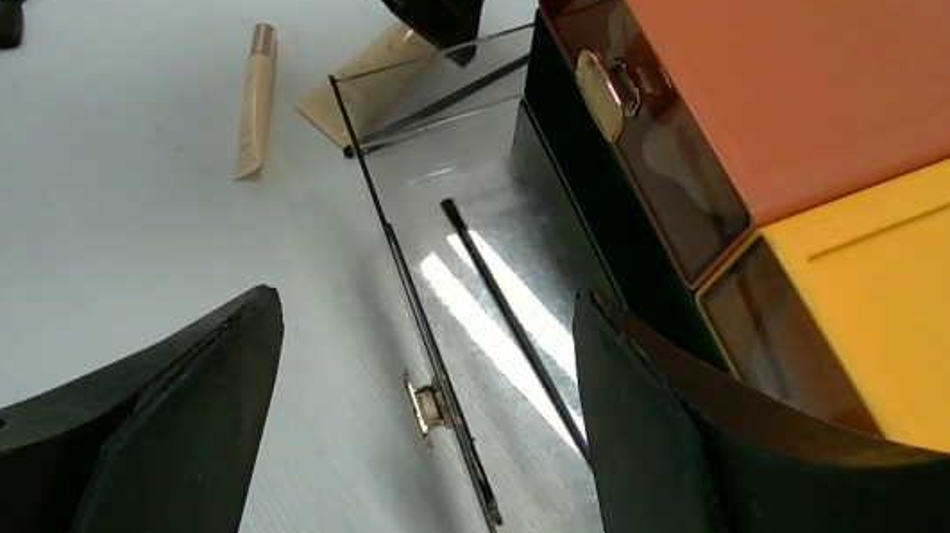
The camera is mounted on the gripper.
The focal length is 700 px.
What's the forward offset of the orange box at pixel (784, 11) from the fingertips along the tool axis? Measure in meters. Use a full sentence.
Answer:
For the fingertips to be even with the orange box at pixel (784, 11), the arm must advance 0.151 m.
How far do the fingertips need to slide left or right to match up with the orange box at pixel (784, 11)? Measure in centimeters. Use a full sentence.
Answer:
The arm's lateral step to align the jaws with the orange box at pixel (784, 11) is 13.1 cm right.
